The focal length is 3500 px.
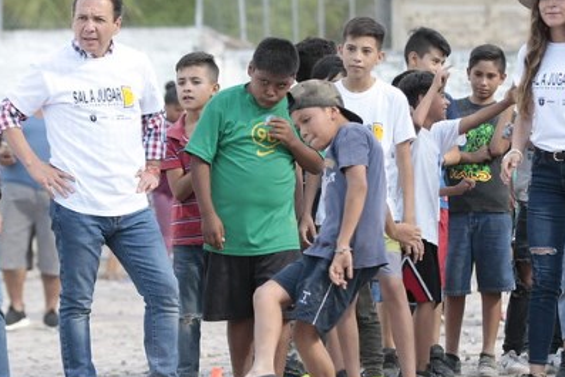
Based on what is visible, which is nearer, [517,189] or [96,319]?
[517,189]

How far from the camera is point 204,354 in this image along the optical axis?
75.4 ft

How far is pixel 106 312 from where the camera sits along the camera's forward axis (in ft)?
96.9

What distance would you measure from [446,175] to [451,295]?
2.58ft

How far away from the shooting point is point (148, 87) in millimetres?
16856

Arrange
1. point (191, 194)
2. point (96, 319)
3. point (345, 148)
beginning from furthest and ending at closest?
1. point (96, 319)
2. point (191, 194)
3. point (345, 148)

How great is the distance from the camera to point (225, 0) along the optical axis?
4616 cm

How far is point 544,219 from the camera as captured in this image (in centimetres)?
1682

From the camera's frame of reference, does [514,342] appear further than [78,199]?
Yes

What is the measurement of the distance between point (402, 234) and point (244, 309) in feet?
2.83

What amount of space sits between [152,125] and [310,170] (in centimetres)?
83

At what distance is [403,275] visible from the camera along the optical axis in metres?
18.3

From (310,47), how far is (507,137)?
1358 millimetres

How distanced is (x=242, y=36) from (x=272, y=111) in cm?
3002

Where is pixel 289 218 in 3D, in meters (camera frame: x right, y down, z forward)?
(0.03, 0.14, 16.80)

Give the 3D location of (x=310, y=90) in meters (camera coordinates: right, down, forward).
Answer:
(0.12, -0.42, 15.12)

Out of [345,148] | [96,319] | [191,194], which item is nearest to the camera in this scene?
[345,148]

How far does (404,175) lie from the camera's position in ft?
56.8

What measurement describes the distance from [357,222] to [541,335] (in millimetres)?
2278

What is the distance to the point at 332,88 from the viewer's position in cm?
1521

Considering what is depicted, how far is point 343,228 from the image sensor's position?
584 inches

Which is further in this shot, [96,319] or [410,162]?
[96,319]

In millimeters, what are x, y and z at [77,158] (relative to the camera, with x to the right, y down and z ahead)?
(-964, -141, 16446)
